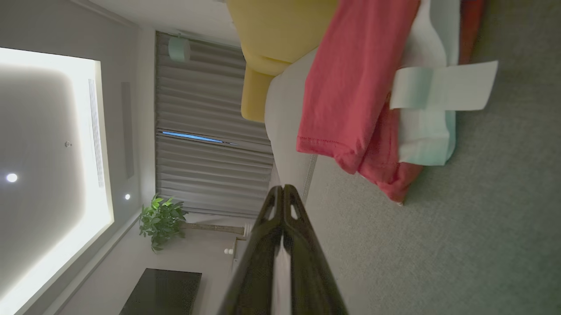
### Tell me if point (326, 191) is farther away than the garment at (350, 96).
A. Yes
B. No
A

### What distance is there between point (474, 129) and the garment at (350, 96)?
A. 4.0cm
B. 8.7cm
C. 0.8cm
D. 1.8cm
B

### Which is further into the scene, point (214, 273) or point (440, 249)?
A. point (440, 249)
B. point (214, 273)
B

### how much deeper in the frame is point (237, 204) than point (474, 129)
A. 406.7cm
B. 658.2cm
A

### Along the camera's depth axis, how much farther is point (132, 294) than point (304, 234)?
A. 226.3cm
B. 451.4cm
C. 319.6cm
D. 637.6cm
A

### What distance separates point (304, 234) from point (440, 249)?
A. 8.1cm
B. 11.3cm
B

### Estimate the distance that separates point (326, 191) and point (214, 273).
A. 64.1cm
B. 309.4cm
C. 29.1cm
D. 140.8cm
B

